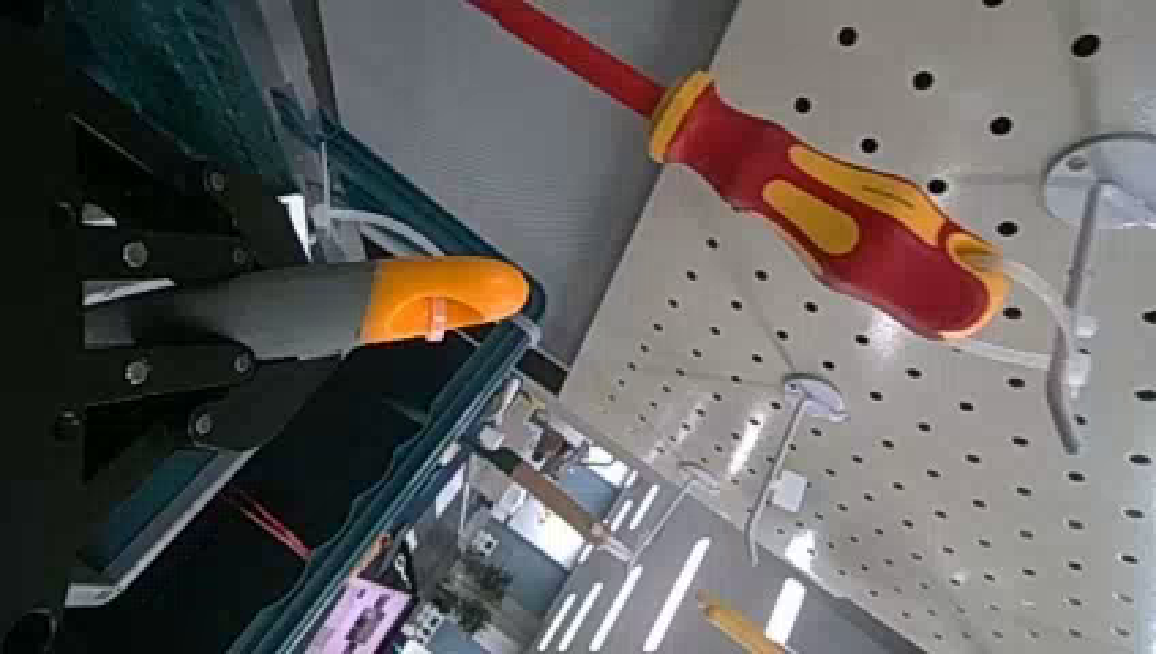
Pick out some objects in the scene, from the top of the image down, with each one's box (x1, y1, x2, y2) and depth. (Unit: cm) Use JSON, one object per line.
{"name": "red yellow screwdriver", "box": [469, 0, 1009, 341], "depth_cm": 14.3}
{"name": "white metal hook", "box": [1044, 134, 1156, 455], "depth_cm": 18.4}
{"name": "white metal hook", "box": [744, 373, 848, 567], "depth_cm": 33.5}
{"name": "white metal hook", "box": [627, 461, 720, 570], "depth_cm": 48.7}

